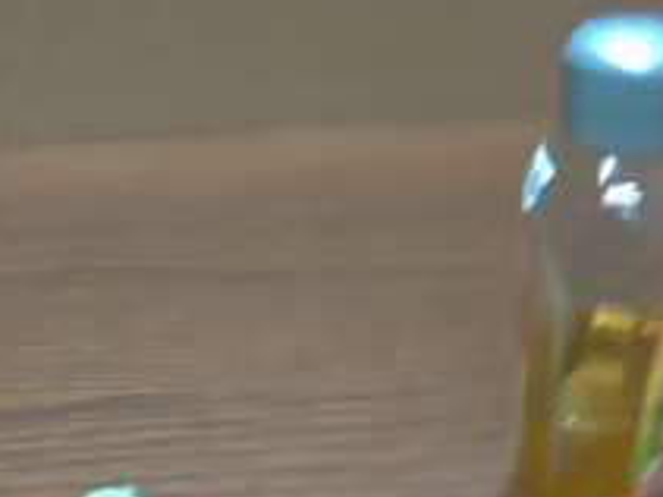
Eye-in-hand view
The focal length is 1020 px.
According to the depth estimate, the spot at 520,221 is 527 millimetres from the camera.
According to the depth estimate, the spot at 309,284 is 479 millimetres from the camera.
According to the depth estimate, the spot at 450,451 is 384 millimetres from the camera.
